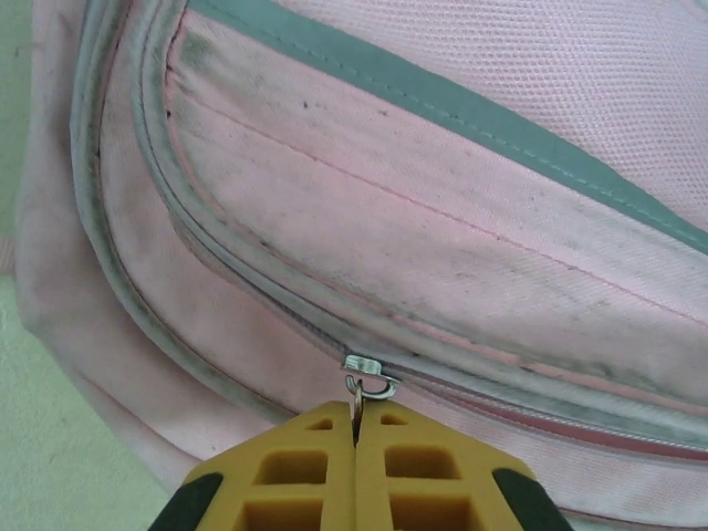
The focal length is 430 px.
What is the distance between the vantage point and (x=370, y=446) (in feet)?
0.229

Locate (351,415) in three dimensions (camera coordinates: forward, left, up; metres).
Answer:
(0.083, 0.000, -0.029)

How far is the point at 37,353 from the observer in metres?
0.159

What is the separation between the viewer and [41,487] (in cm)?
16.1

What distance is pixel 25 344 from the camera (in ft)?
0.519

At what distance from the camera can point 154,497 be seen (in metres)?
0.173

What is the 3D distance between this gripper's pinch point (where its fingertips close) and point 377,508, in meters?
0.039

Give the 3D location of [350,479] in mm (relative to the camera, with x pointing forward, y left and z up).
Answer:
(62, 0, -31)

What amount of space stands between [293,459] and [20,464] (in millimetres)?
148

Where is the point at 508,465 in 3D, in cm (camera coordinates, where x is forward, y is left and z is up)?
(6.4, -2.4, -3.0)

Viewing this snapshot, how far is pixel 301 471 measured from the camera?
0.238ft

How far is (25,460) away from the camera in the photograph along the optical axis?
0.159 m

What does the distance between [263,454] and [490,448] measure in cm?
3.7

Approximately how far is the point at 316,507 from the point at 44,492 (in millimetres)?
161

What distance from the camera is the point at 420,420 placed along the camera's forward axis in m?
0.079

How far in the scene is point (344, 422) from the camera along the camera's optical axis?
7.9 cm

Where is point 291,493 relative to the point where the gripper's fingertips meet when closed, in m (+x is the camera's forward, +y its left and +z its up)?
(-0.035, 0.009, 0.002)

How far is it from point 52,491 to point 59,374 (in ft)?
0.146
